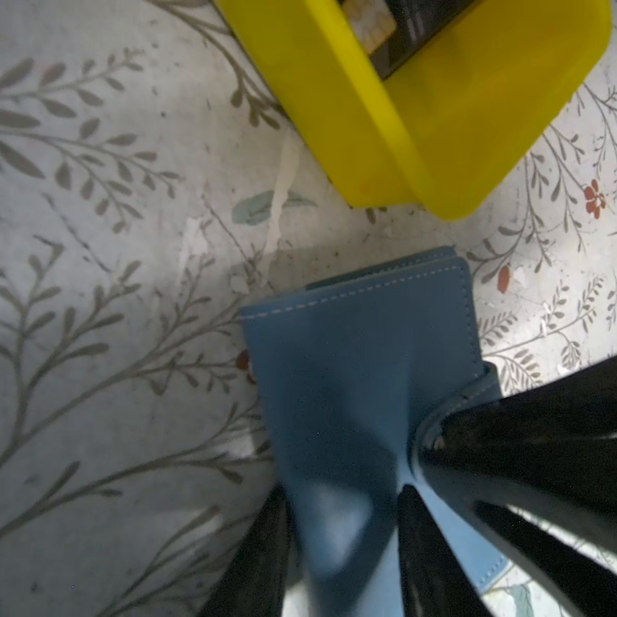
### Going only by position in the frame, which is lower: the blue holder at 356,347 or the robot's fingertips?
the robot's fingertips

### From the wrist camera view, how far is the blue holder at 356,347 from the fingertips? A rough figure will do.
0.04 metres

